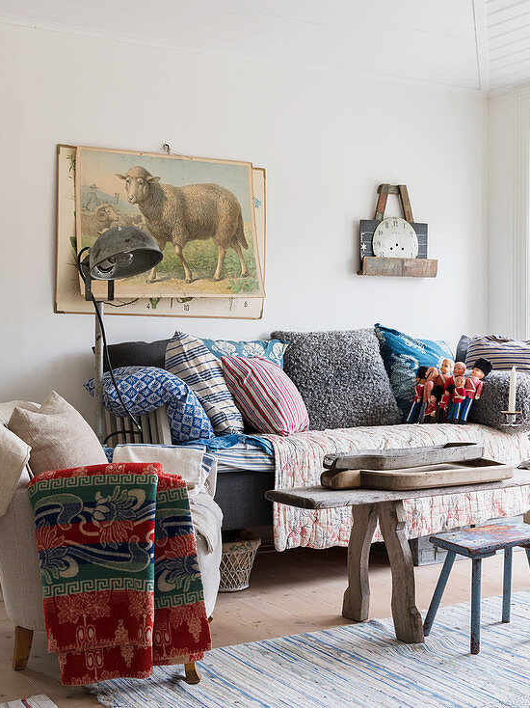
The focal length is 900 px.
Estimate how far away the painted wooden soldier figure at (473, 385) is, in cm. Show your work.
Edges: (486, 359), (459, 423)
Actual size ~ 32.7 cm
Size in pixels = sqrt((486 - 459)**2 + (423 - 359)**2) = 69 px
Depth = focal length * actual size / size in pixels = 900 * 32.7 / 69 = 426.5 cm
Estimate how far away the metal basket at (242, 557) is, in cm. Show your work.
Edges: (242, 530), (236, 591)
Actual size ~ 24.5 cm
Size in pixels = sqrt((242 - 236)**2 + (591 - 530)**2) = 61 px
Depth = focal length * actual size / size in pixels = 900 * 24.5 / 61 = 361.5 cm
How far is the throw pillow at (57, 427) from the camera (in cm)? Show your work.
Edges: (53, 390), (93, 464)
Actual size ~ 26.2 cm
Size in pixels = sqrt((93 - 53)**2 + (464 - 390)**2) = 84 px
Depth = focal length * actual size / size in pixels = 900 * 26.2 / 84 = 280.7 cm
